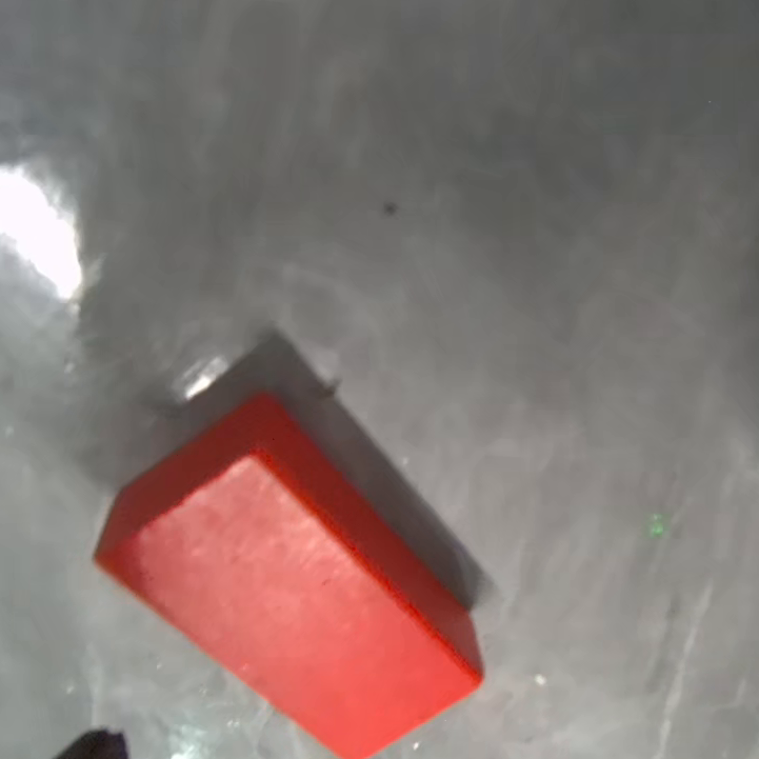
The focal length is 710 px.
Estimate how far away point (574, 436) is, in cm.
12.0
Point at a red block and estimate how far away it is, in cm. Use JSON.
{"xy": [245, 539], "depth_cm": 10.1}
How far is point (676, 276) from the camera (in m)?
0.110
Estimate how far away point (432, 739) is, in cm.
14.9
